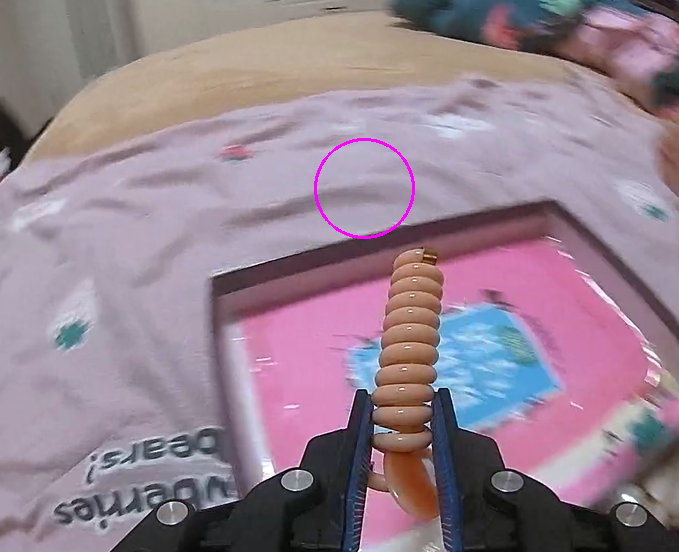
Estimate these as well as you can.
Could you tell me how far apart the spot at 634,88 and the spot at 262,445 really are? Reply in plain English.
roughly 97.9 cm

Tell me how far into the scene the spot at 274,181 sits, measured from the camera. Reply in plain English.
About 40.9 cm from the camera.

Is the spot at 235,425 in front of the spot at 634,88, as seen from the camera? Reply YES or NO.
YES.

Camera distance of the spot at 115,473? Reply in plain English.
20.6 cm, roughly.

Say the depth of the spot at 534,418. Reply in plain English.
I'd estimate 21.9 cm.

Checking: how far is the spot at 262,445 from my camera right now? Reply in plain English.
I'd say 22.5 cm.

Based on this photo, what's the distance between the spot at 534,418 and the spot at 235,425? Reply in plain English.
Roughly 18.1 cm in a straight line.

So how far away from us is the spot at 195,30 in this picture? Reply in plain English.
Maybe 202.9 cm.

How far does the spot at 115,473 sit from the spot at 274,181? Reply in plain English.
Looks like 30.5 cm.

